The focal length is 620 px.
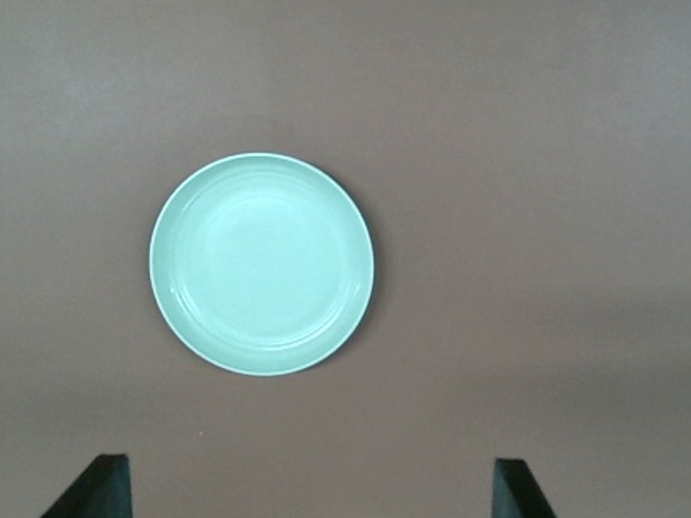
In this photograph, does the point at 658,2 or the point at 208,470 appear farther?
the point at 208,470

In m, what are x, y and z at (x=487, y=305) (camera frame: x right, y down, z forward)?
(0.131, 0.042, 0.565)

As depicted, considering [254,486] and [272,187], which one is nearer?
[272,187]

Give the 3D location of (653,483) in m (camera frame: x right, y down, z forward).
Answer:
(0.293, 0.214, 0.581)

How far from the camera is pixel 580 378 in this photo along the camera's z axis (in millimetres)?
570

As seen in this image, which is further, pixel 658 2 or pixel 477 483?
pixel 477 483

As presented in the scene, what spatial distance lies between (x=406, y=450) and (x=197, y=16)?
0.44 m

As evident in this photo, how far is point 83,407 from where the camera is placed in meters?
0.60

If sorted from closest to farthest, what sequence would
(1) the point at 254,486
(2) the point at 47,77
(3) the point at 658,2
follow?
(3) the point at 658,2 < (2) the point at 47,77 < (1) the point at 254,486

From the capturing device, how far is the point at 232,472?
0.60 metres

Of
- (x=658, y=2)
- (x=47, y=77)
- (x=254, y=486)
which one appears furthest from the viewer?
(x=254, y=486)

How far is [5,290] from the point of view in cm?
59.0

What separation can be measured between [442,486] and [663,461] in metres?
0.21

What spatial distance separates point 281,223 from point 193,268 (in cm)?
9.1

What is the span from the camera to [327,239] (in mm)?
560

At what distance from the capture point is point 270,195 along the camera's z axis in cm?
55.7

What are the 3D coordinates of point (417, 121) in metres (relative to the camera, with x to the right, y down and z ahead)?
(0.064, -0.122, 0.545)

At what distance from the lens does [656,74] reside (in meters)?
0.53

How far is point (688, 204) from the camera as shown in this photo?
54.2 centimetres

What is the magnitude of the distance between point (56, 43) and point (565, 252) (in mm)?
496

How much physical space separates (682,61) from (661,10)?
4.8 cm

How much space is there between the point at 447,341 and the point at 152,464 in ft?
1.02

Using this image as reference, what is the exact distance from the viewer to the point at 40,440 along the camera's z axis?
610mm
